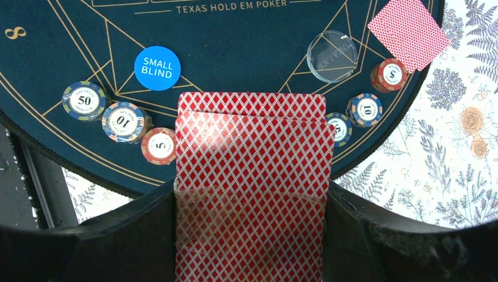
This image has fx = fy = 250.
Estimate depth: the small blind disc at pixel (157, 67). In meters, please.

0.283 meters

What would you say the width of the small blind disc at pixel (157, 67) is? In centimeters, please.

5.1 centimeters

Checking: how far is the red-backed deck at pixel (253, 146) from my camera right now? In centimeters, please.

10.4 centimeters

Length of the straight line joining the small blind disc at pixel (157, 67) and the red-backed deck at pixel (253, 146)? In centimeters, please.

22.5 centimeters

